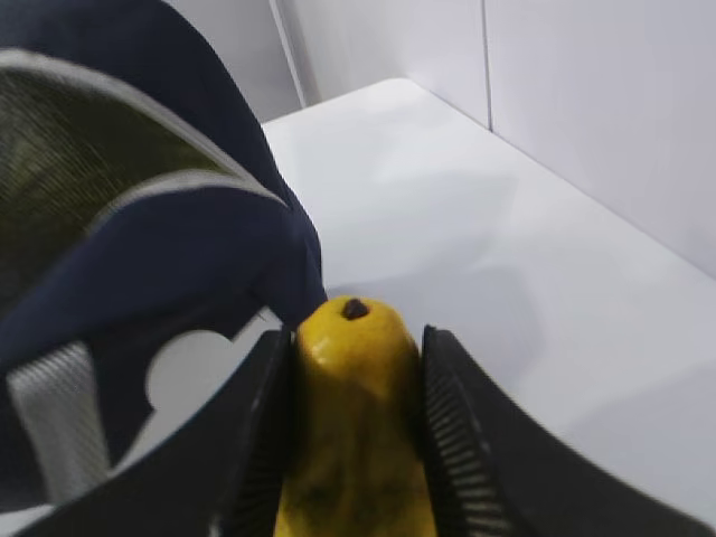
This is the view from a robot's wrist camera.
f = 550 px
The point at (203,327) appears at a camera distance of 22 cm.
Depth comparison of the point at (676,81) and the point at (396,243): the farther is the point at (396,243).
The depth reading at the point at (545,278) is 38 cm.
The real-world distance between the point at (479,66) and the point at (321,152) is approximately 18 cm.
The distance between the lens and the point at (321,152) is 58 cm.
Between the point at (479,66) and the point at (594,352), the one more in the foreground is the point at (594,352).
